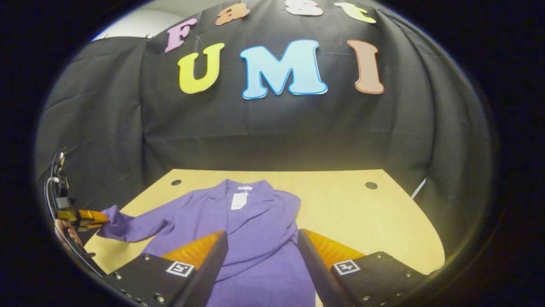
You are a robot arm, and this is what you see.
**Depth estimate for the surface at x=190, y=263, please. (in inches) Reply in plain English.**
The camera is separated from the surface at x=190, y=263 by 2.6 in.

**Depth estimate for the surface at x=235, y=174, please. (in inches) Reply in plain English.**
The camera is separated from the surface at x=235, y=174 by 26.2 in.

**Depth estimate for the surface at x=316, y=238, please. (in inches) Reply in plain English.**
The camera is separated from the surface at x=316, y=238 by 4.6 in.

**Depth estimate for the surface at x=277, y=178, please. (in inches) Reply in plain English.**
The camera is separated from the surface at x=277, y=178 by 24.0 in.

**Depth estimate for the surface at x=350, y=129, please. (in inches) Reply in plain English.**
The camera is separated from the surface at x=350, y=129 by 22.8 in.

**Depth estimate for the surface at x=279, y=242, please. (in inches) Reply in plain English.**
The camera is separated from the surface at x=279, y=242 by 10.8 in.

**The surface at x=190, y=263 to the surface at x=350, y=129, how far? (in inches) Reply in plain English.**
The vector from the surface at x=190, y=263 to the surface at x=350, y=129 has a length of 26.3 in.

